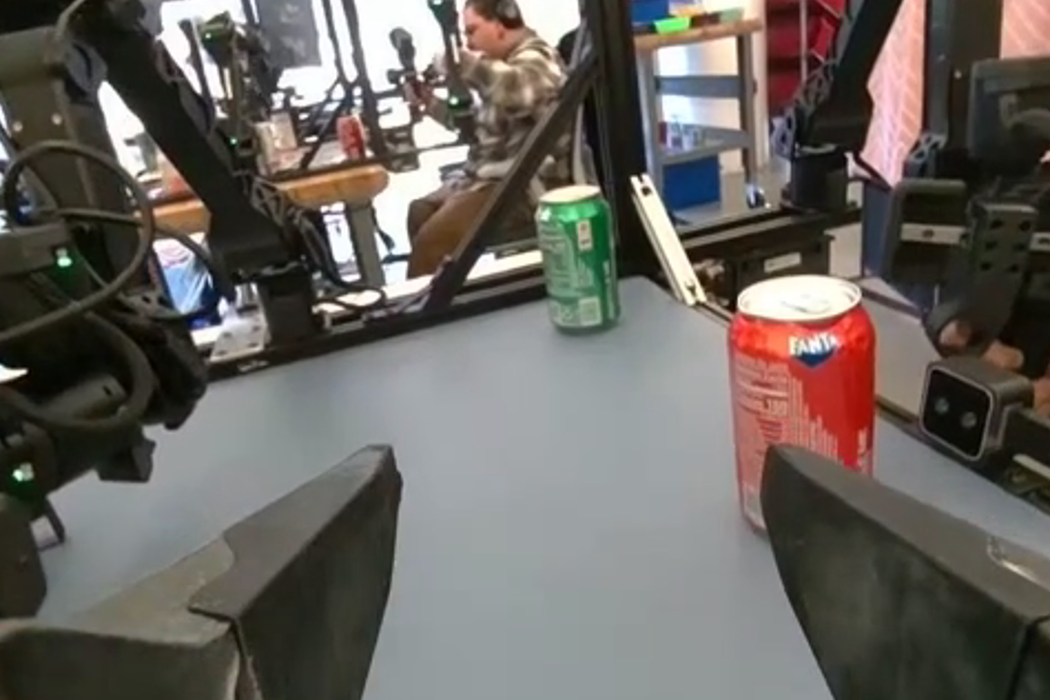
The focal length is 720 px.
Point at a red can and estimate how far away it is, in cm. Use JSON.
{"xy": [800, 335], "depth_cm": 31.8}
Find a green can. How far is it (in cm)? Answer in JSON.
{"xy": [574, 227], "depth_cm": 61.0}
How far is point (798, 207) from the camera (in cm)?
83.1
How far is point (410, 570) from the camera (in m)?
0.395
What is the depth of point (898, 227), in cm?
40.2
